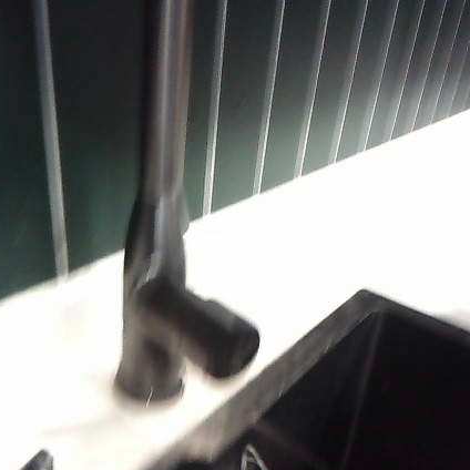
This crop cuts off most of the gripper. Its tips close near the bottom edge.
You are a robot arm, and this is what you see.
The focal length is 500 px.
The axial distance from the jaws to the grey lever handle located at (202,328) is 15.2 cm.
In the left-right direction, the grey lever handle located at (202,328) is displaced from the claw by 1.1 cm right.
